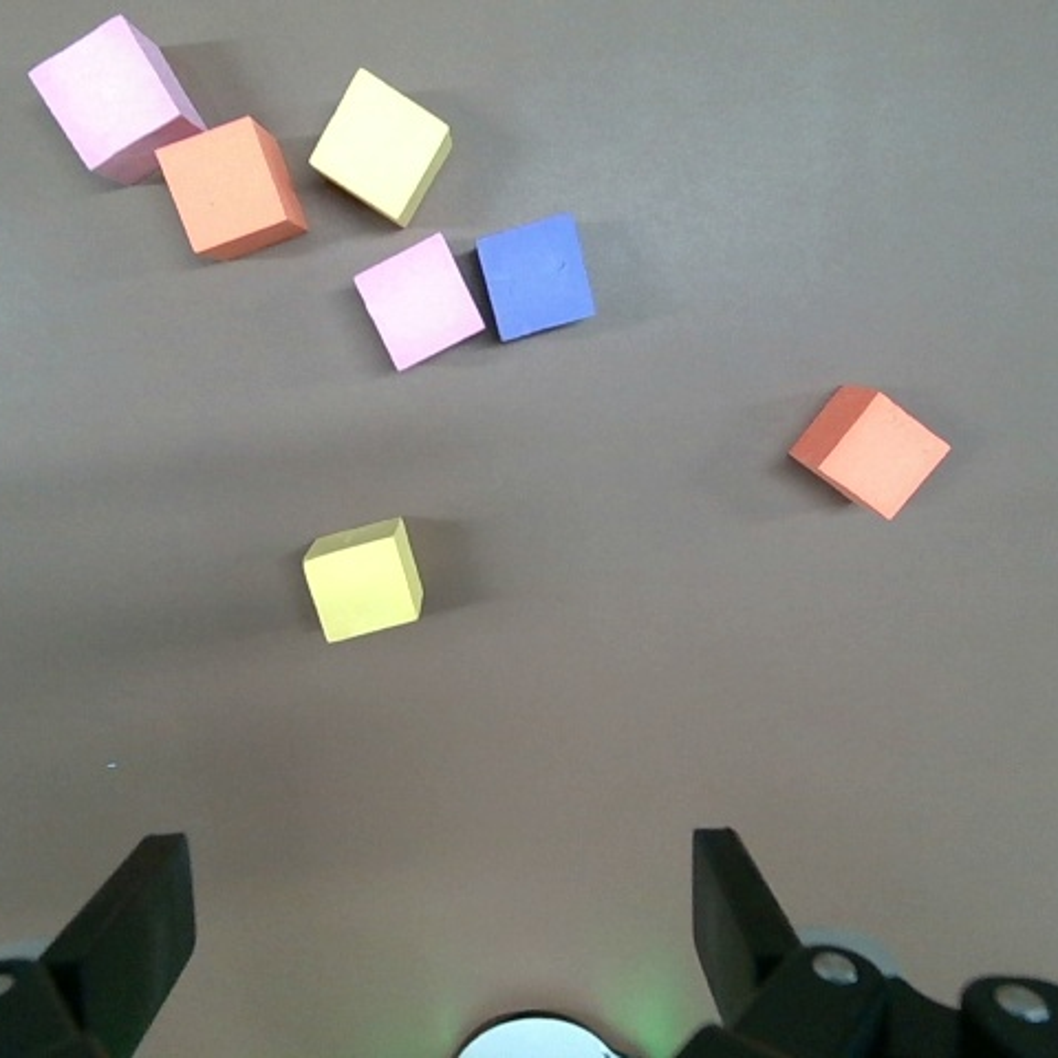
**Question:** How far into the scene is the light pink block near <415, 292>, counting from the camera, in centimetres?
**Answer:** Estimated at 50.5 centimetres.

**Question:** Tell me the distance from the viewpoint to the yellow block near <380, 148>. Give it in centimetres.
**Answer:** Estimated at 48.4 centimetres.

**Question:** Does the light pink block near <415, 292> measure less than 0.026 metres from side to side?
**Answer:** no

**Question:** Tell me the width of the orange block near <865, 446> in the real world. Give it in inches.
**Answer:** It's about 3.0 inches across.

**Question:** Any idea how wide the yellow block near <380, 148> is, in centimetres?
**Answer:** It's about 6.4 centimetres across.

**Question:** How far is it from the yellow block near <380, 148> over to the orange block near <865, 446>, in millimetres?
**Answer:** Best guess: 345 millimetres.

